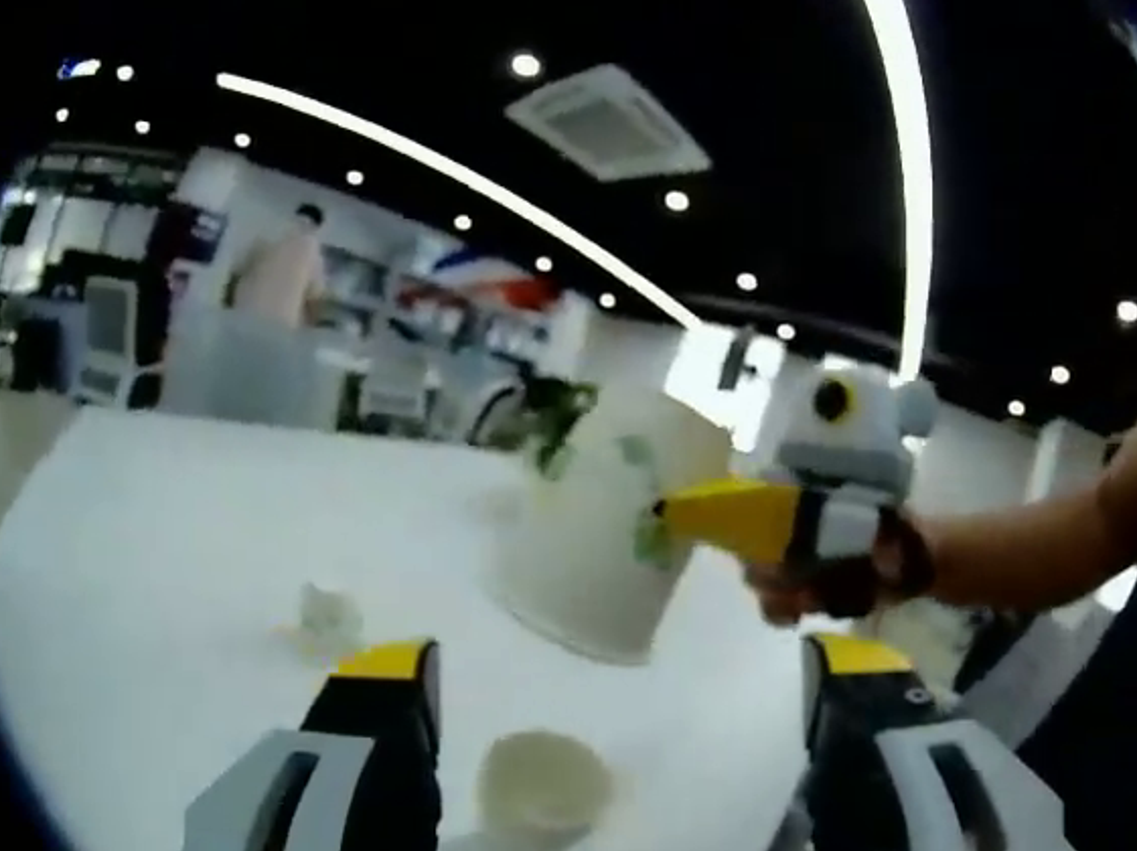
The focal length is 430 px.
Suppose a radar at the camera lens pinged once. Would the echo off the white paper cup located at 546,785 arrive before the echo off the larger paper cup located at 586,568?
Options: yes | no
no
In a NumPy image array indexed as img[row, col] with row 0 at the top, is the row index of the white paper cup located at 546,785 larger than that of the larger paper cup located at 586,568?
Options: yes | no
yes
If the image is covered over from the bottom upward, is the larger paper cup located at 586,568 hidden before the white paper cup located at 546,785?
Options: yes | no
no
